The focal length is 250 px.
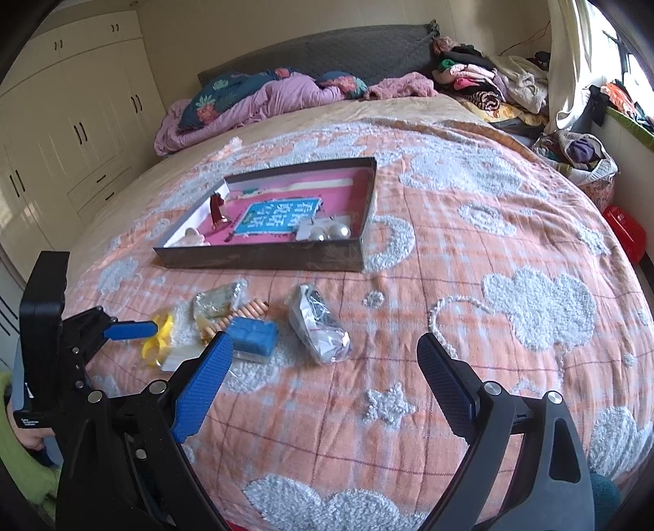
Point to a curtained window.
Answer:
(638, 61)

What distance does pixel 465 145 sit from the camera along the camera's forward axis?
471 mm

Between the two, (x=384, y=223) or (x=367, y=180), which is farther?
(x=367, y=180)

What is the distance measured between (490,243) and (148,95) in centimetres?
328.7

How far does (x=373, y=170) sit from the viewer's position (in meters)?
0.378

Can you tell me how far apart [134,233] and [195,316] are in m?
0.388

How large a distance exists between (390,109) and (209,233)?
3.039 feet

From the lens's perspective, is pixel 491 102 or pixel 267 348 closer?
pixel 267 348

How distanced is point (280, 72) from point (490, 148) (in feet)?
5.580

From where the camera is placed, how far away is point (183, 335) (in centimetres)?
23.8

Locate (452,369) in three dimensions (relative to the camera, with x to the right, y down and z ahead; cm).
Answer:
(4.9, 3.9, 8.1)

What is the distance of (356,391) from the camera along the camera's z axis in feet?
0.551

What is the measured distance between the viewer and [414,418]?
0.466ft

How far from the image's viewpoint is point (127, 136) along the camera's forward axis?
169.0cm

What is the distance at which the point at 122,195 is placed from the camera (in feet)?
3.265

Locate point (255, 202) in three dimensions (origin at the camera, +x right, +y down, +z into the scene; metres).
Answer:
(-0.117, -0.111, 0.403)

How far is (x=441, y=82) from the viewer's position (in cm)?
123.8

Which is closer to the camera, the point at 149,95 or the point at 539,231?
the point at 539,231
